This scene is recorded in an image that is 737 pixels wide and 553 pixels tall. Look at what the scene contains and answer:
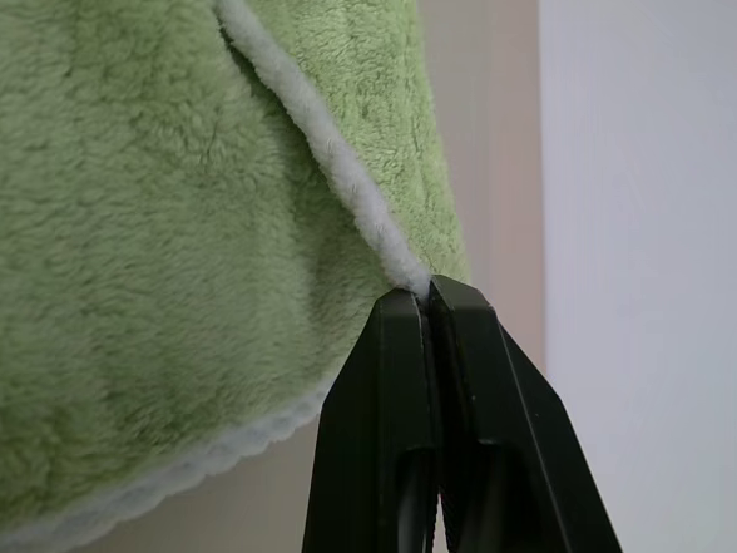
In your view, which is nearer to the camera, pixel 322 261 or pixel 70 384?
pixel 70 384

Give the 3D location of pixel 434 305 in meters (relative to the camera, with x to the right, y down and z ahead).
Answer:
(0.011, 0.005, 0.081)

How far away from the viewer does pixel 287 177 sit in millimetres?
90

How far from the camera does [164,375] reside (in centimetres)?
7.6

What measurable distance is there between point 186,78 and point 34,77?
0.77 inches

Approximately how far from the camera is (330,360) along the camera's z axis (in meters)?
0.103

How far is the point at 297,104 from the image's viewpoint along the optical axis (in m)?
0.085

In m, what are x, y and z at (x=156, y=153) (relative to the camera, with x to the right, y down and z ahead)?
(-0.032, -0.019, 0.074)

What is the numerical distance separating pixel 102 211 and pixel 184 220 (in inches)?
0.48

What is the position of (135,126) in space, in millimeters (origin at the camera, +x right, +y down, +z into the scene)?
(-34, -22, 72)

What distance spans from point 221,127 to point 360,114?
0.102 ft

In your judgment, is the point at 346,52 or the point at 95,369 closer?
the point at 95,369

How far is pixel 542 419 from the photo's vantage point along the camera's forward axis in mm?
63

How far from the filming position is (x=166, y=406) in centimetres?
7.6

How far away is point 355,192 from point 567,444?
48 mm

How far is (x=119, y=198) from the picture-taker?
0.072 m

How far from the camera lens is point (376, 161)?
10.1 centimetres

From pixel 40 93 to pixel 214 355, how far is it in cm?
4.5

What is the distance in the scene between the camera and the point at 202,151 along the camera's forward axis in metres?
0.078

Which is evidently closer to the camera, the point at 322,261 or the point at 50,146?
the point at 50,146
